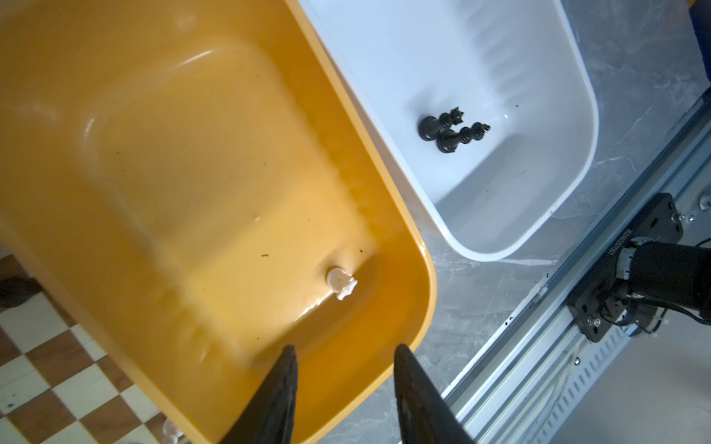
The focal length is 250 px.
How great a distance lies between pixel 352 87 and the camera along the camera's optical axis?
139mm

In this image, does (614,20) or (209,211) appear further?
(614,20)

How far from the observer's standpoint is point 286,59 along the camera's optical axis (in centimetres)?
16.4

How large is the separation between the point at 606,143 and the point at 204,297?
0.446 m

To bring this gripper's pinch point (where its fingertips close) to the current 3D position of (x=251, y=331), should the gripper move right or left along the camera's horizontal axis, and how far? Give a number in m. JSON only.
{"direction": "left", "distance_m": 0.074}

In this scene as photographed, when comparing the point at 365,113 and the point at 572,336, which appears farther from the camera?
the point at 572,336

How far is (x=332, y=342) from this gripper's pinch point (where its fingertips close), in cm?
11.4

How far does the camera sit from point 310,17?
0.430 feet

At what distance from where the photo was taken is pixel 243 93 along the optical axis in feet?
0.595

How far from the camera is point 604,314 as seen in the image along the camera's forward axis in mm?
296

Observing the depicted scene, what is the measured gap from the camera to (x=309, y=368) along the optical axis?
0.190 m

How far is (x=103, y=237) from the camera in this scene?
145 mm

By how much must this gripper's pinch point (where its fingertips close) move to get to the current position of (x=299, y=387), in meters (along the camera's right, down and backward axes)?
(-0.033, 0.063, -0.085)

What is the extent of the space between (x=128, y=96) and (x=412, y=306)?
22.9cm

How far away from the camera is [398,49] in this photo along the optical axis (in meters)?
0.211

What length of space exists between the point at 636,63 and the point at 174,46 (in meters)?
0.480

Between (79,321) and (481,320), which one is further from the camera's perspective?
(481,320)

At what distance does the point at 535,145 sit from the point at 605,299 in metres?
0.212

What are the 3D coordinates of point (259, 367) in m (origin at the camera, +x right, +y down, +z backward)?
(-0.069, 0.110, -0.195)

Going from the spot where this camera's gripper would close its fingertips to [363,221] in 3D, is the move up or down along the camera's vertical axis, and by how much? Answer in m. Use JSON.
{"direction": "up", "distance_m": 0.048}

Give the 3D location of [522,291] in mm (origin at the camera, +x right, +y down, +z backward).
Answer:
(193, 76, -273)

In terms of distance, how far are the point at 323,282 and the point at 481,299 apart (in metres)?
0.168

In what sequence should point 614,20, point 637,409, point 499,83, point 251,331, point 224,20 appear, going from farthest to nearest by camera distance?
point 637,409
point 614,20
point 499,83
point 251,331
point 224,20

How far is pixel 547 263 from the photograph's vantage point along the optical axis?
0.918ft

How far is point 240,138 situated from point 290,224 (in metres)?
0.069

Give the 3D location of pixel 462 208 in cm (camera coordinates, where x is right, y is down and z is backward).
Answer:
(11.0, -0.9, -23.7)

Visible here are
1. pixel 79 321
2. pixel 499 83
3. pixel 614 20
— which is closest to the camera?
pixel 79 321
